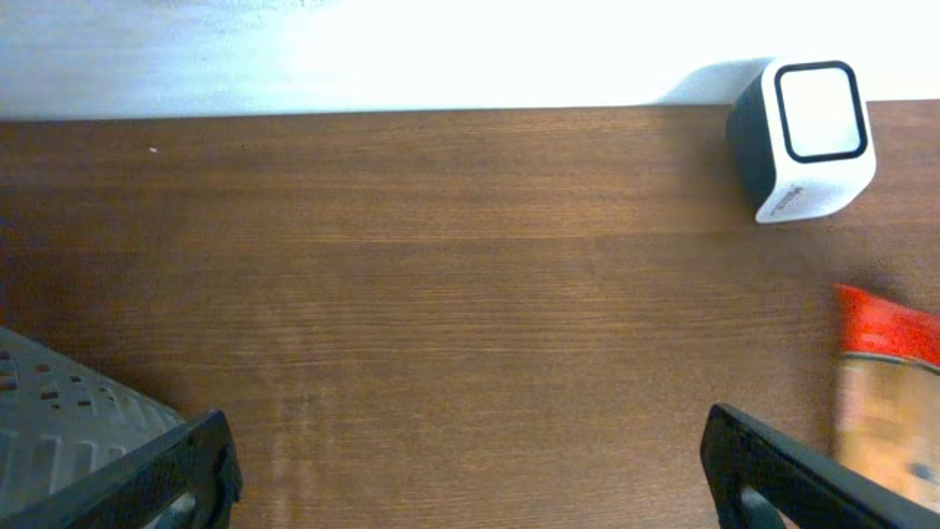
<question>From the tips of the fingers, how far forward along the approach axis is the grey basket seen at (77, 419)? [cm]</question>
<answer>approx. 9.3 cm</answer>
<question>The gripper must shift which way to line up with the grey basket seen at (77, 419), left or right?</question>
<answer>left</answer>
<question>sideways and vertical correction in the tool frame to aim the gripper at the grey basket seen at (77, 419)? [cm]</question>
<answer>18.1 cm to the left and 8.7 cm down</answer>
